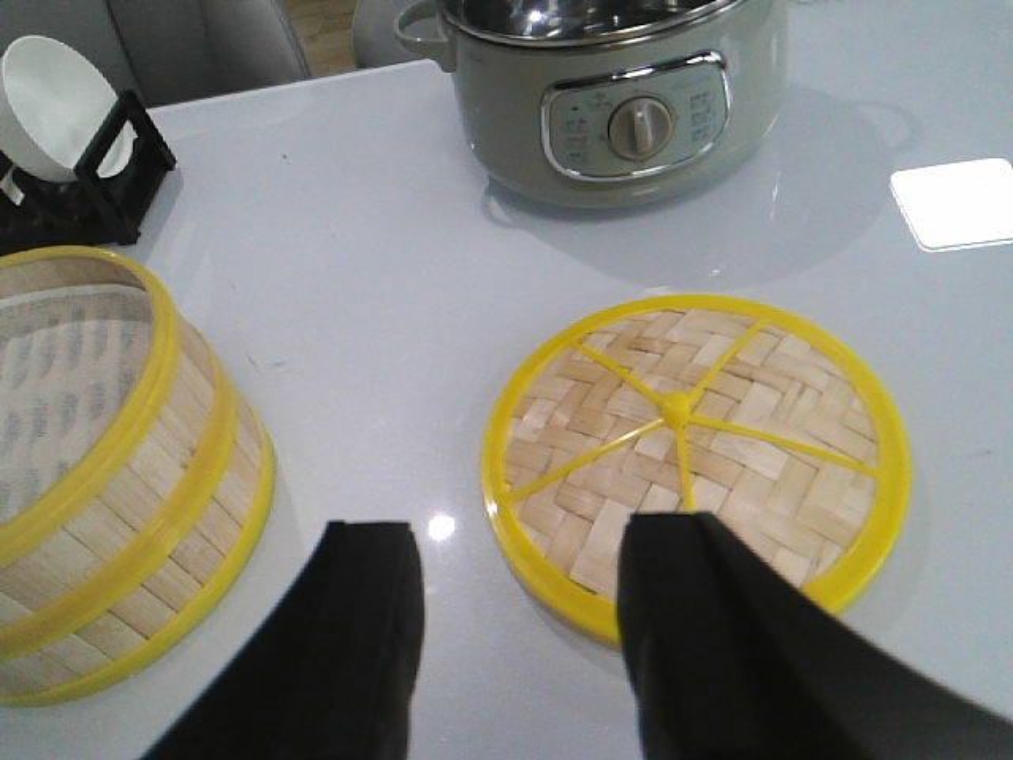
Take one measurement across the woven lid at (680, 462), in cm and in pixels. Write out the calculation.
Actual size ≈ 21.6 cm
Endpoints: (485, 491), (902, 431)
Size in the image = √((902 - 485)² + (491 - 431)²) = 421 px
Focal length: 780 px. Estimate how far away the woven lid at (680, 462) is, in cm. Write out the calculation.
Depth = focal length × actual size / size in the image = 780 × 21.6 / 421 = 40.0 cm
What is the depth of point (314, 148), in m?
0.72
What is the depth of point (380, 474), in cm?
46.6
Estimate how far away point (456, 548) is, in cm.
42.4
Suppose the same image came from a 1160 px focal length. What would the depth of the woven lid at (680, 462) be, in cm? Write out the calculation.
Depth = focal length × actual size / size in the image = 1160 × 21.6 / 421 = 59.5 cm
